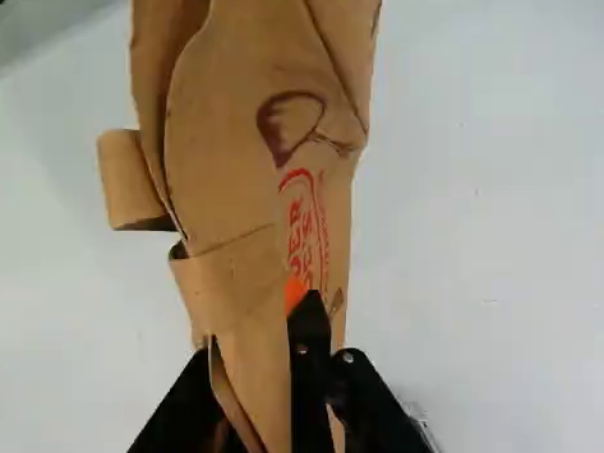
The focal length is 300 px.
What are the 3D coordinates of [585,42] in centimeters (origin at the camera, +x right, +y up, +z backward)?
(57.3, 37.3, -64.7)

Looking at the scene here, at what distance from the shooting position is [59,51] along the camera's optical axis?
57.4 cm

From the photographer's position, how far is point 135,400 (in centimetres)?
73.0

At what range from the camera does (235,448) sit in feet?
0.298

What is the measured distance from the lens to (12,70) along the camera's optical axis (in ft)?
1.880

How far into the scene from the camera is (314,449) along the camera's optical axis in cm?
9.2

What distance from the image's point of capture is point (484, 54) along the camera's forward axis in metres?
0.637

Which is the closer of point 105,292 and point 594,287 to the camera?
point 105,292

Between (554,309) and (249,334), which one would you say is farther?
(554,309)

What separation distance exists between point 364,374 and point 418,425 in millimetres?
707

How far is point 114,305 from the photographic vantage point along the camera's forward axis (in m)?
0.681

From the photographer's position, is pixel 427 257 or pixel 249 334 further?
pixel 427 257

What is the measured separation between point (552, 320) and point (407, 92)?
0.635m

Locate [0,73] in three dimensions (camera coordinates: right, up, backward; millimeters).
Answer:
(-621, 317, -572)

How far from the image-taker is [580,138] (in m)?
0.684

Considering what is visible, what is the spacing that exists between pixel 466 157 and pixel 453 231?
0.160m

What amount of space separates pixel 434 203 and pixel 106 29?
0.762 m

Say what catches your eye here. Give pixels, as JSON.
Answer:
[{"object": "bag", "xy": [240, 116]}]
